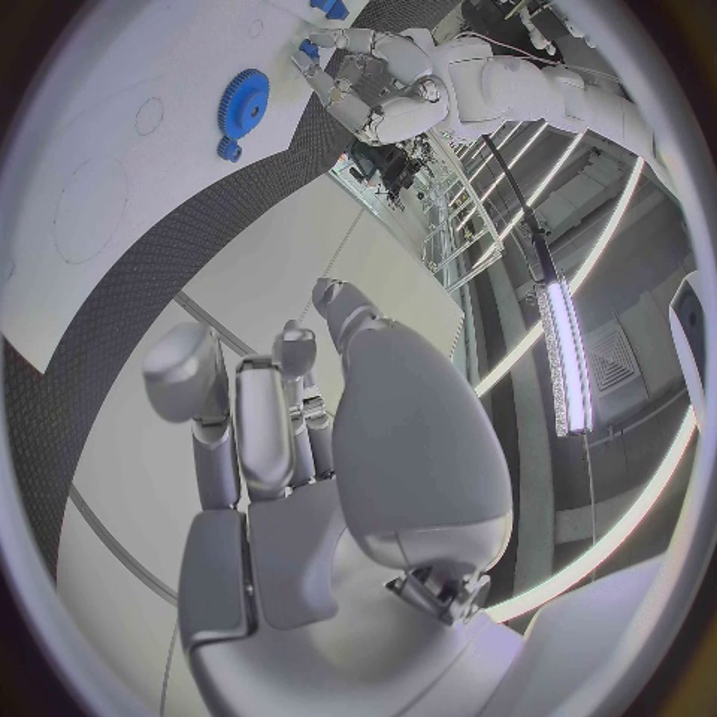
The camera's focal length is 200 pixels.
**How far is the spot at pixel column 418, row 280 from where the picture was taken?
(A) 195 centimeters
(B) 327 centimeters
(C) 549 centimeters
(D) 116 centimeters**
(D)

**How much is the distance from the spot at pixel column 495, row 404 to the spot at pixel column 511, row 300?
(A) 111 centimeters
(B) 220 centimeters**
(A)

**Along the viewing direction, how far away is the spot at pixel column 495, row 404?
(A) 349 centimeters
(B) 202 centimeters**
(B)

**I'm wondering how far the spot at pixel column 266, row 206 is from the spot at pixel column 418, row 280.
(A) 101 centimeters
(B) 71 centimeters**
(A)

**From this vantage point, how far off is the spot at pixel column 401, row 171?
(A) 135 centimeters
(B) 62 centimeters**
(A)

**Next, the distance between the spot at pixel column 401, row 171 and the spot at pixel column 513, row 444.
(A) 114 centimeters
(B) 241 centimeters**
(B)

